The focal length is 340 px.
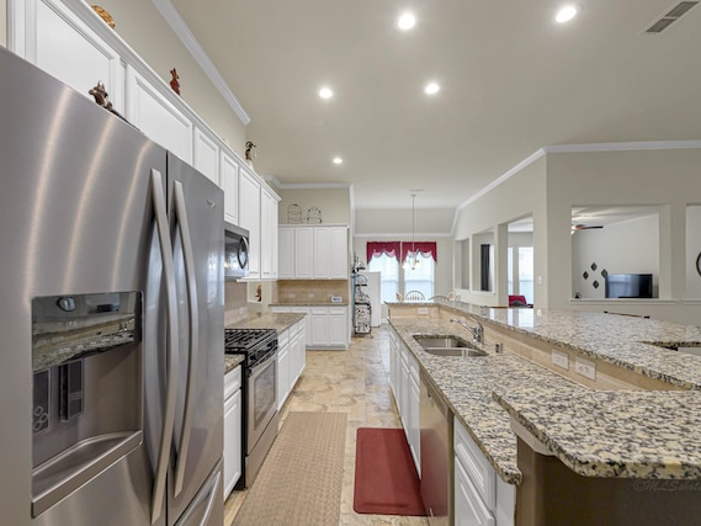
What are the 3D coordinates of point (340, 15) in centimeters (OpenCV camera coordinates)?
(-7, -168, 232)

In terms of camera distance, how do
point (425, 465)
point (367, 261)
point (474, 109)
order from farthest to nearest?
point (367, 261) → point (474, 109) → point (425, 465)

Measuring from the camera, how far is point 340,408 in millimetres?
3649

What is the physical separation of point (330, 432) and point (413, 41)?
330 centimetres

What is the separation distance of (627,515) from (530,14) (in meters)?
2.82

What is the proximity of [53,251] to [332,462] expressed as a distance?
2.51 m

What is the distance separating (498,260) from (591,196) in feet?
6.92

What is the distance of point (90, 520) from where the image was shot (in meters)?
0.75

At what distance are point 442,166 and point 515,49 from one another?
3.09m

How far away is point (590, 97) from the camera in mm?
3526

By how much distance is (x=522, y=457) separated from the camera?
760 mm

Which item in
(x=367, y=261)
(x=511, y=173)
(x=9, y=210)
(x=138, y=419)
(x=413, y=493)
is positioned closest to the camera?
(x=9, y=210)

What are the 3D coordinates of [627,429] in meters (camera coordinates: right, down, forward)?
(0.51, 0.31, 0.64)

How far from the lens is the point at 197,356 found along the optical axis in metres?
1.15

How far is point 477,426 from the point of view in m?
1.12

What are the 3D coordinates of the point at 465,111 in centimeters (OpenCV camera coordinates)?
(125, -166, 377)

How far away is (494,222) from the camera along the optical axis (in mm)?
6822

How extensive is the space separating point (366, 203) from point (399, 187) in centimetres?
176

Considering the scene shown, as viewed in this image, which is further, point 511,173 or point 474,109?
point 511,173

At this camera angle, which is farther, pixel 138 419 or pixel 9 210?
pixel 138 419

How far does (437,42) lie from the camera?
103 inches

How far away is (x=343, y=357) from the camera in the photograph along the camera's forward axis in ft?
19.2

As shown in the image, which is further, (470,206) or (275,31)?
(470,206)
